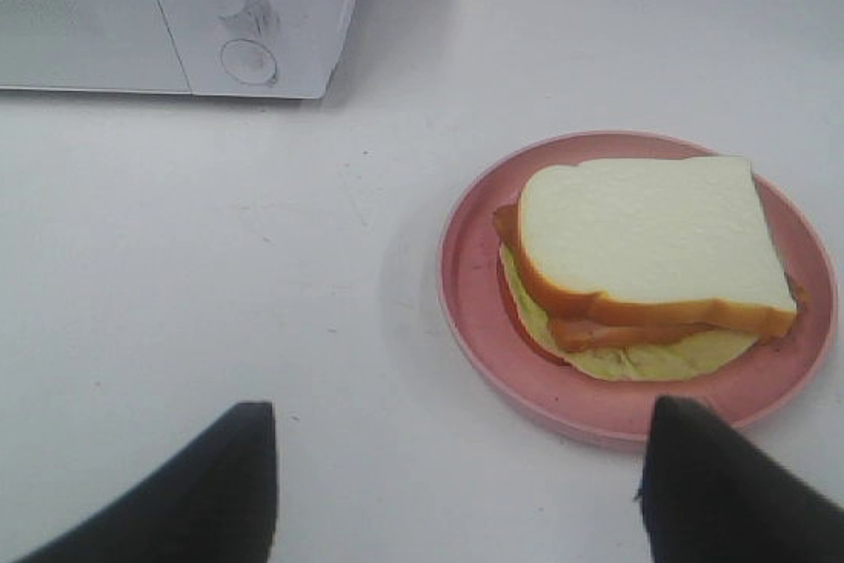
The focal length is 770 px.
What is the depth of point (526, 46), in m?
0.59
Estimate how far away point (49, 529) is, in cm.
35.8
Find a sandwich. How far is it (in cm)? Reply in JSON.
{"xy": [641, 269], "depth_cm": 38.4}
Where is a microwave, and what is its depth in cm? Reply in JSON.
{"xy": [109, 3], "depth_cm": 47.9}
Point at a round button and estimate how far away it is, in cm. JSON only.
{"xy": [249, 62], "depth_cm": 50.5}
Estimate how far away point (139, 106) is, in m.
0.55
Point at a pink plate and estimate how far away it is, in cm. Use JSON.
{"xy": [608, 414], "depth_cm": 38.4}
